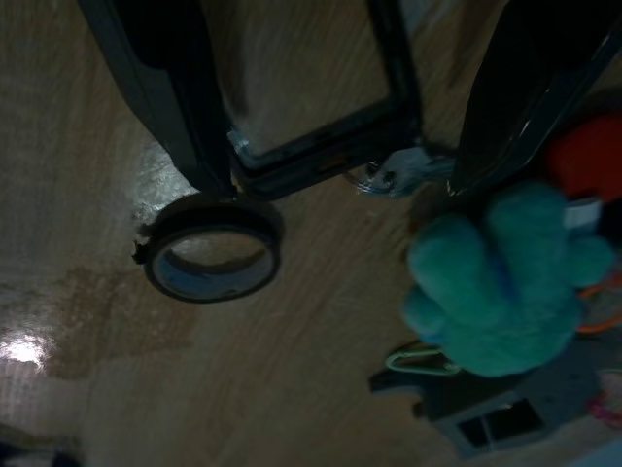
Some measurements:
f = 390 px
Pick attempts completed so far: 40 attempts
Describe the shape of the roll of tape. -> The roll of tape is a round ring with a hole in the middle.
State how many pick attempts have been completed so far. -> 40 attempts
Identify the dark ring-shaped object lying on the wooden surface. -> It looks like a roll of black tape.
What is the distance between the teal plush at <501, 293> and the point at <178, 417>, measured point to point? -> 20.5 cm
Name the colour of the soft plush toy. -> The plush toy is teal.
